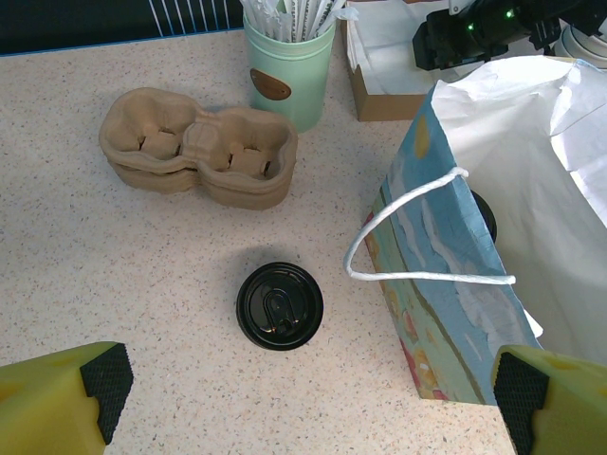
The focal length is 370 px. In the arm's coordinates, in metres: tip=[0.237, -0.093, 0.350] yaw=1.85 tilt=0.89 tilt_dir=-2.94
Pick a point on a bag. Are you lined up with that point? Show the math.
Bag: at (455, 257)
Where the gripper would land if lowered vertically: (282, 384)
Offset right in the picture ~ 0.104 m
Offset up in the picture ~ 0.071 m
Picture right, in the arm's axes = (cos(yaw), sin(yaw)) = (cos(1.85), sin(1.85)) = (-0.276, 0.961)
Picture up, in the arm's axes = (-sin(yaw), cos(yaw)) = (-0.961, -0.276)
Move = offset right * picture right + offset up * picture up = 0.104 * (-0.276, 0.961) + 0.071 * (-0.961, -0.276) = (-0.097, 0.080) m
New position = tip + move = (0.237, -0.093) + (-0.097, 0.080) = (0.140, -0.013) m
Length of the move = sqrt((-0.097)**2 + 0.080**2) = 0.126 m
Lined up (within 0.02 m)? 0.126 >= 0.02, so no
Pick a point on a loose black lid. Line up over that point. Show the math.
Loose black lid: at (279, 305)
Where the gripper would land if lowered vertically: (282, 384)
Offset right in the picture ~ -0.006 m
Offset up in the picture ~ 0.077 m
Picture right, in the arm's axes = (cos(yaw), sin(yaw)) = (cos(1.85), sin(1.85)) = (-0.276, 0.961)
Picture up, in the arm's axes = (-sin(yaw), cos(yaw)) = (-0.961, -0.276)
Move = offset right * picture right + offset up * picture up = -0.006 * (-0.276, 0.961) + 0.077 * (-0.961, -0.276) = (-0.072, -0.027) m
New position = tip + move = (0.237, -0.093) + (-0.072, -0.027) = (0.165, -0.120) m
Length of the move = sqrt((-0.072)**2 + (-0.027)**2) = 0.077 m
Lined up before the move (within 0.02 m)? 0.077 >= 0.02, so no
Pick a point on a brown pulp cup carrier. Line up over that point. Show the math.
Brown pulp cup carrier: at (199, 147)
Where the gripper would land if lowered vertically: (282, 384)
Offset right in the picture ~ -0.100 m
Offset up in the picture ~ 0.238 m
Picture right, in the arm's axes = (cos(yaw), sin(yaw)) = (cos(1.85), sin(1.85)) = (-0.276, 0.961)
Picture up, in the arm's axes = (-sin(yaw), cos(yaw)) = (-0.961, -0.276)
Move = offset right * picture right + offset up * picture up = -0.100 * (-0.276, 0.961) + 0.238 * (-0.961, -0.276) = (-0.201, -0.162) m
New position = tip + move = (0.237, -0.093) + (-0.201, -0.162) = (0.036, -0.255) m
Length of the move = sqrt((-0.201)**2 + (-0.162)**2) = 0.258 m
Lined up before the move (within 0.02 m)? 0.258 >= 0.02, so no
